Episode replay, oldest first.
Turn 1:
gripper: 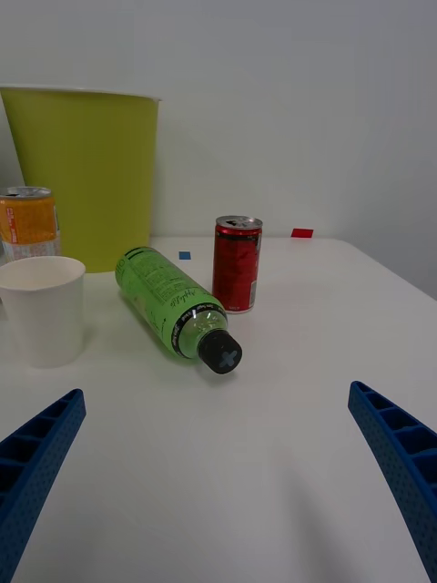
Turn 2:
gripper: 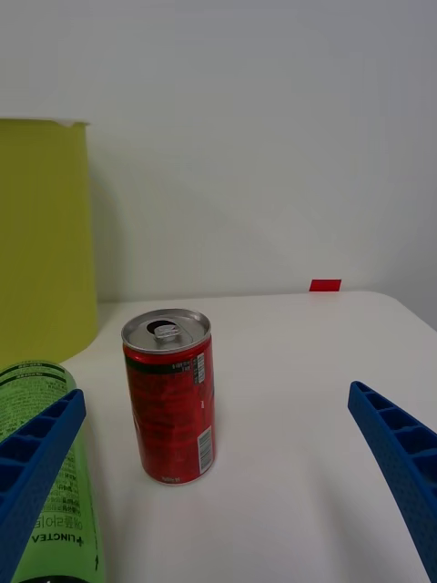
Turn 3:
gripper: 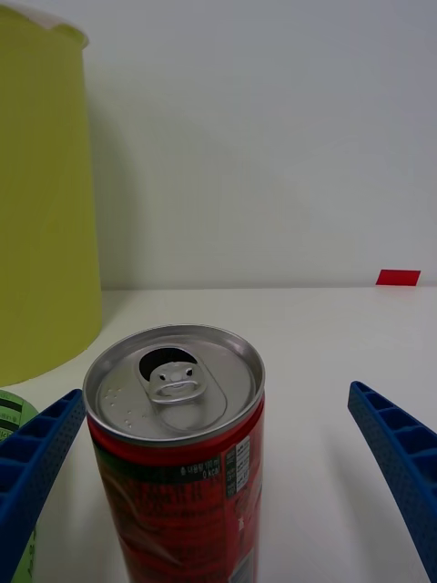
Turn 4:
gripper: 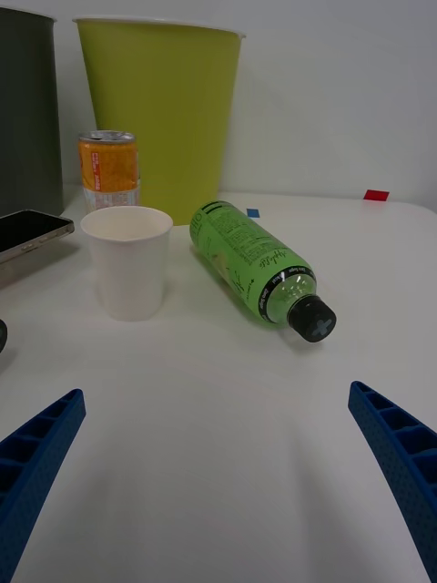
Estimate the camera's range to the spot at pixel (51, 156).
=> The spot at pixel (51, 156) sits about 45.4 cm away.
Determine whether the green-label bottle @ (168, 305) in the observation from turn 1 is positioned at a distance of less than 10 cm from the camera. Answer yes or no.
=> No.
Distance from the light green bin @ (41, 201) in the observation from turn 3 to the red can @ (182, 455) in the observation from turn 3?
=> 20.4 cm
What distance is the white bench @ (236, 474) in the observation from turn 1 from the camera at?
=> It's roughly 22.9 cm from the lens.
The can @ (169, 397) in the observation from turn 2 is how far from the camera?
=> The can @ (169, 397) in the observation from turn 2 sits about 19.9 cm away.
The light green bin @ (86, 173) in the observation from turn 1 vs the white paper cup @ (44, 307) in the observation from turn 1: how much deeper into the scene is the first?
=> 16.1 cm behind.
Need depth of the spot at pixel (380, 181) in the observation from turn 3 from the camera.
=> Roughly 34.9 cm from the viewpoint.
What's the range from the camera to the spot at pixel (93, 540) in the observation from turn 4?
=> The depth is 16.8 cm.
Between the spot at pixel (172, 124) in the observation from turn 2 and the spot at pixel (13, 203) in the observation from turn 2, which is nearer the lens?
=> It looks like the spot at pixel (13, 203) in the observation from turn 2 is nearer.
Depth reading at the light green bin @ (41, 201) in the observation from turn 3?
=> That's 23.0 cm.
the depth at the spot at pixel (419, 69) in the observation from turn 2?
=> Depth: 40.7 cm.
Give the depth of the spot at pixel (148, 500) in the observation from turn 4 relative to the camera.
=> 18.5 cm from the camera.
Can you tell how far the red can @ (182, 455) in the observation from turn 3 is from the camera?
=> It's roughly 8.5 cm from the lens.
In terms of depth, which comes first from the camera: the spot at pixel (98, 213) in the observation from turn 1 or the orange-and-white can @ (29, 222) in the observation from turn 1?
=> Pretty sure it's the orange-and-white can @ (29, 222) in the observation from turn 1.
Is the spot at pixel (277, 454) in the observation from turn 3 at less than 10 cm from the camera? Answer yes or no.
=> No.
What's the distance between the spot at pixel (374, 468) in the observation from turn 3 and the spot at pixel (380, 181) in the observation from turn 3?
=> My estimate is 26.9 cm.
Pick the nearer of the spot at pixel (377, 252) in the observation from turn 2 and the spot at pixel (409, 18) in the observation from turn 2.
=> The spot at pixel (409, 18) in the observation from turn 2, I think.
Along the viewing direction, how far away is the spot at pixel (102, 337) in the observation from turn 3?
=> Roughly 31.8 cm from the viewpoint.
